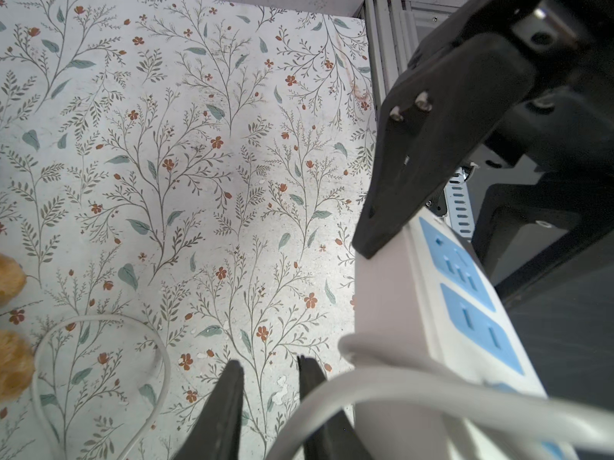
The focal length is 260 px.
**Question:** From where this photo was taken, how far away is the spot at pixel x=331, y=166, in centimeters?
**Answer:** Around 39.9 centimeters.

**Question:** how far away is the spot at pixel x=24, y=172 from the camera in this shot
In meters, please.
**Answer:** 0.297 meters from the camera.

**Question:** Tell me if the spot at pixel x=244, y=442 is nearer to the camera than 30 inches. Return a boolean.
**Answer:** true

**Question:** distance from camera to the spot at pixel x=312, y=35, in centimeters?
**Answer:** I'd say 45.0 centimeters.

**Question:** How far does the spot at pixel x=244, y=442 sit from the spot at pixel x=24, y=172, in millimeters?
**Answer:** That's roughly 420 millimeters.

